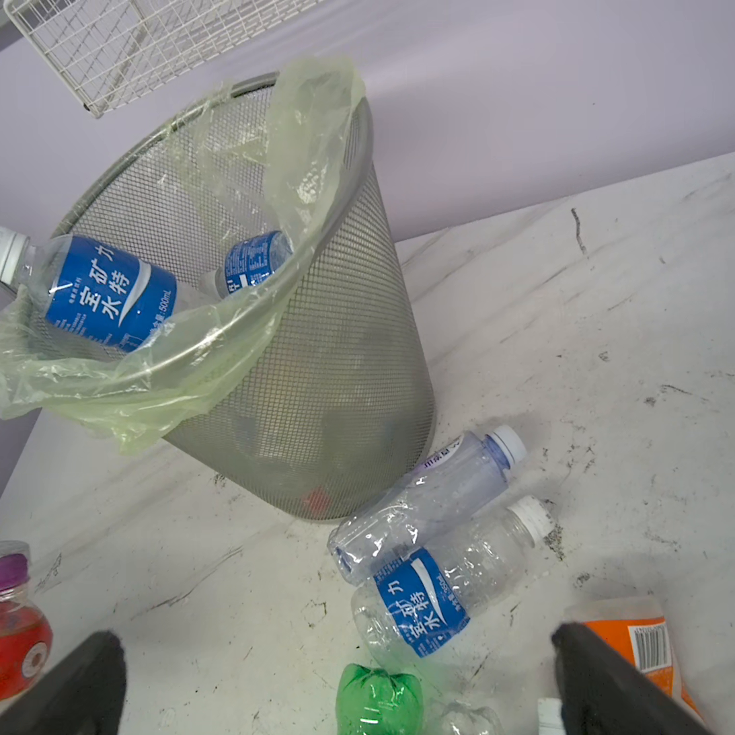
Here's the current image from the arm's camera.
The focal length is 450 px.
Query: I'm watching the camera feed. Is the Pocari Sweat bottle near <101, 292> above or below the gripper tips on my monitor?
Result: above
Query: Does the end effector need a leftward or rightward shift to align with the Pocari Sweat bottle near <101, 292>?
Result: left
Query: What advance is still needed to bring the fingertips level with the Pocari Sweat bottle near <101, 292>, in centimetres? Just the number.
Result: 23
